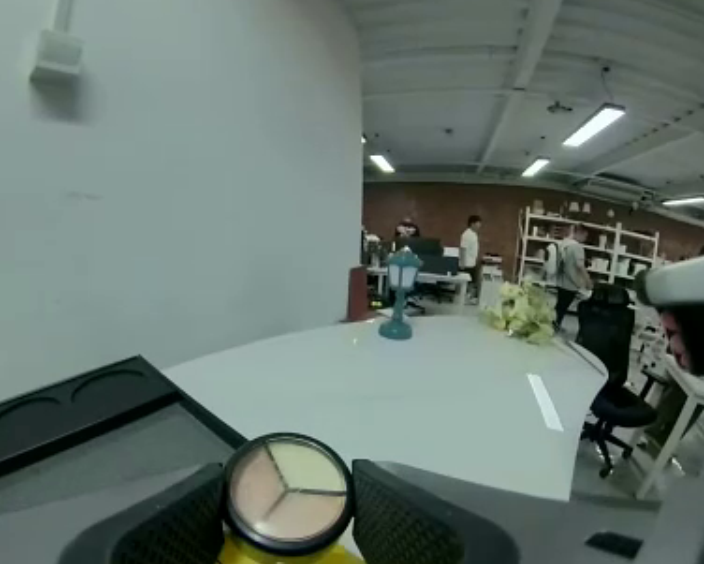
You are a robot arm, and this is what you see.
[request] What's the z-distance of the surface at (373, 96) from the camera? (Unit: meters) Just the number.
[reply] 2.9
[request] the depth at the surface at (218, 89)? (Unit: meters) Just the number.
[reply] 0.7
[request] How far is the surface at (79, 285) from me, looking through this camera? (Unit: meters) Just the number.
[reply] 0.4
[request] Which is nearer to us in this shot, the surface at (132, 141) or the surface at (521, 193)?
[reply] surface at (132, 141)
[request] Estimate the distance from the camera to the surface at (472, 124). (Unit: meters) Just the number.
[reply] 3.8
[request] is the camera less than 3 m away from the surface at (418, 117)
Yes or no?
[reply] no
